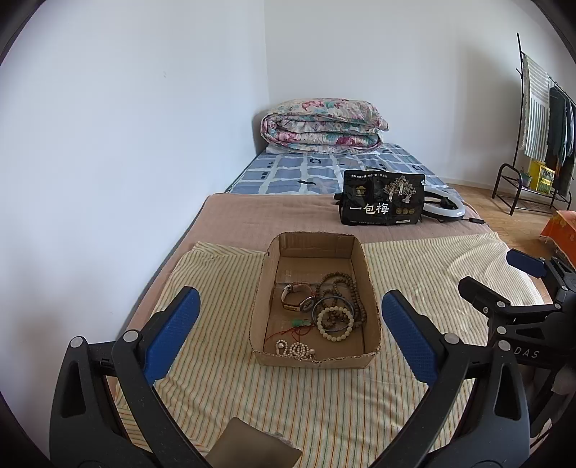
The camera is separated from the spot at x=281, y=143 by 48.0 in.
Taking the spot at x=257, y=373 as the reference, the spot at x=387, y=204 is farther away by 11.1 in.
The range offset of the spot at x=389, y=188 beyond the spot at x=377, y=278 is 4.7 in.
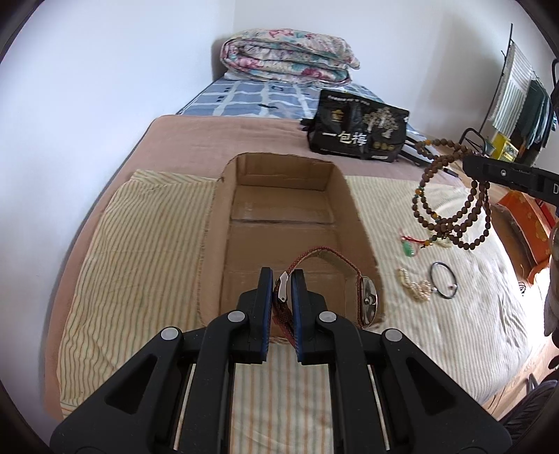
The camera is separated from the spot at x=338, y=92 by 15.0 in.
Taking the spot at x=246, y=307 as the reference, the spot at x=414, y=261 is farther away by 8.2 in.
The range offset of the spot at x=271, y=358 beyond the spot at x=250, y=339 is 5.0 in.
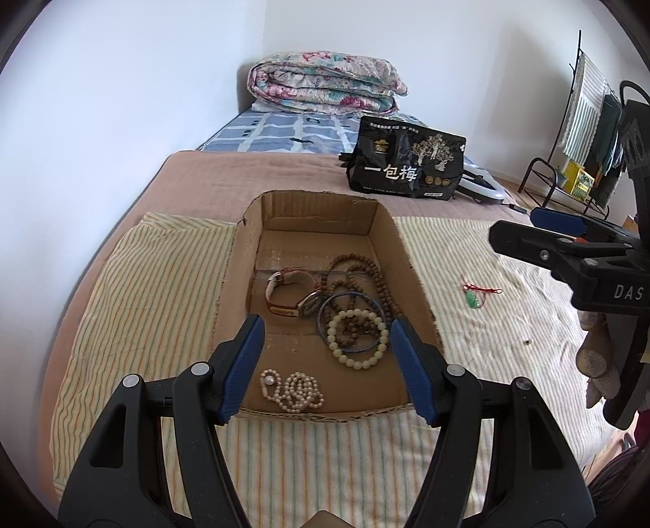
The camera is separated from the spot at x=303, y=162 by 21.2 in.
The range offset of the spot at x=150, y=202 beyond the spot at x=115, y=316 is 6.4 in.
